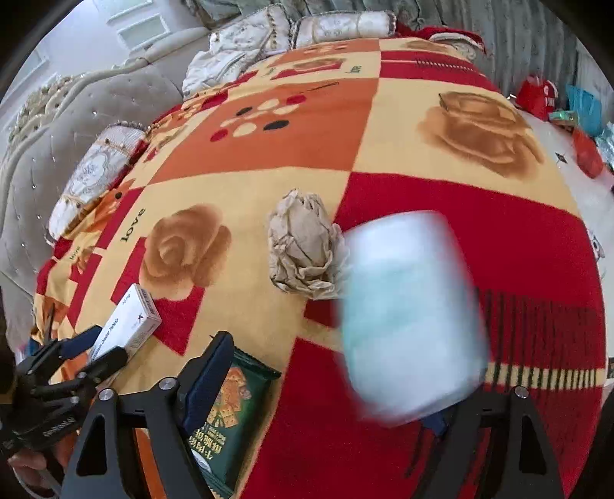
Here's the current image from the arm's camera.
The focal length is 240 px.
[INFO] depth of the point at [294, 249]: 4.4 in
[INFO] the point at [425, 445] range from camera: 3.3 in
[INFO] camera-nearest of the point at [251, 333] and the point at [234, 423]: The point at [234, 423]
[INFO] distance from camera to the point at [141, 356]: 6.1 in
[INFO] depth at the point at [212, 278]: 6.6 in
[INFO] measured depth of the point at [281, 286]: 4.8 in
[INFO] 3D distance between the point at [212, 278] and the point at [294, 249]: 3.4 in
